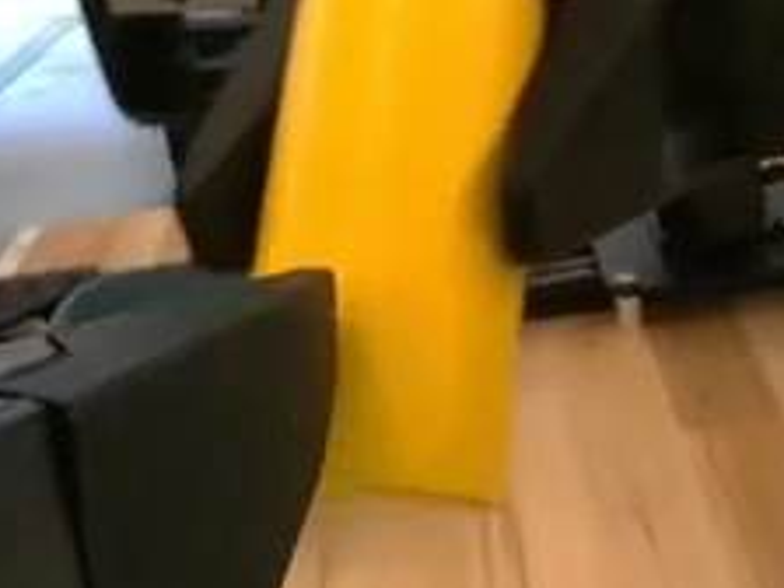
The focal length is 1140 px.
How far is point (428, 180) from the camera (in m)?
0.117
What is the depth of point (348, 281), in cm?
11.3
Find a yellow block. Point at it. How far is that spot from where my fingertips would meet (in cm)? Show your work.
Where the fingertips would meet: at (638, 328), depth ≈ 11.0 cm
Yellow block: at (418, 12), depth ≈ 12.2 cm
Ahead = object depth - fingertip depth = 12.2 - 11.0 = 1.2 cm
Right of the fingertips ≈ -2.2 cm
Down from the fingertips ≈ -3.2 cm
Straight-line distance = √(ahead² + right² + down²) = √(1.2² + (-2.2)² + (-3.2)²) = 4.1 cm
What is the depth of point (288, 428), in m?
0.088
